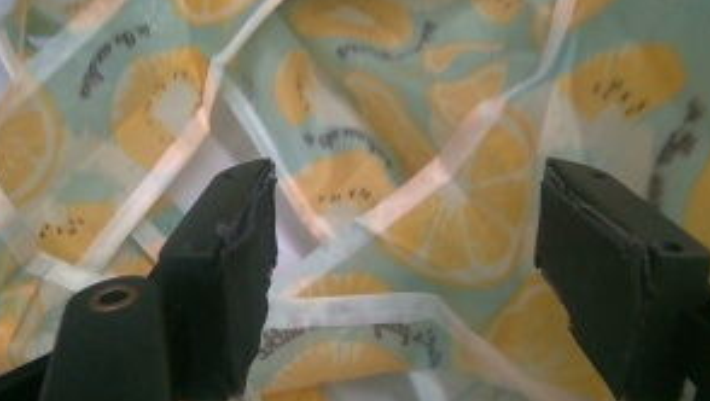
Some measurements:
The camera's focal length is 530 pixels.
Is point (703, 365) nearer the camera than point (105, 150) is? (Y/N)
Y
How far does the camera sit from point (18, 288), in cm?
16.5 centimetres
How far is point (18, 288) from point (109, 192), in cm?
3.9 centimetres
distance from camera to point (27, 172), in cm?
17.2 centimetres
Under 9 centimetres from the camera, point (109, 192)? (Y/N)
N
